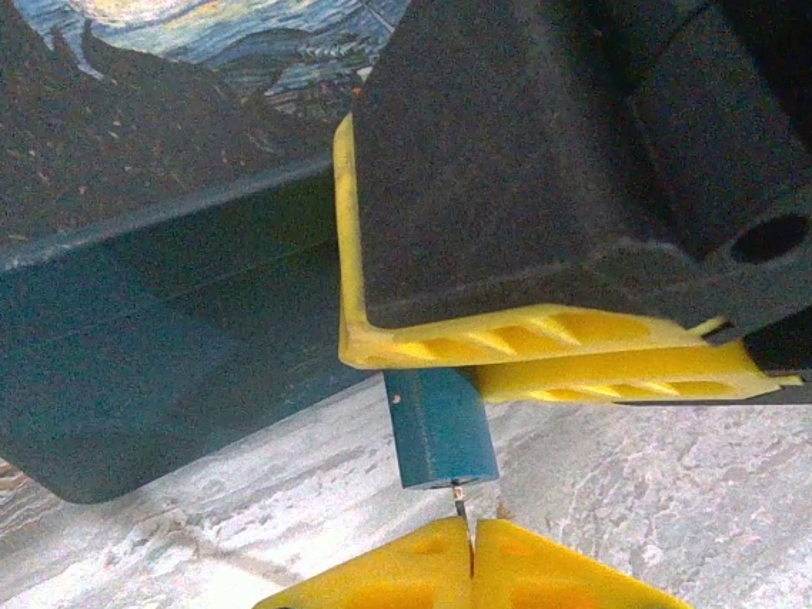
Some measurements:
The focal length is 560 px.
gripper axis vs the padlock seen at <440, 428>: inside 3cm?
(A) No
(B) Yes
B
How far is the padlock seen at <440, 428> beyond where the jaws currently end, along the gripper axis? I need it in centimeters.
1.0cm.
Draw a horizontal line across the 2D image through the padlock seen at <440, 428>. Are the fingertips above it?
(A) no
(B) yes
A
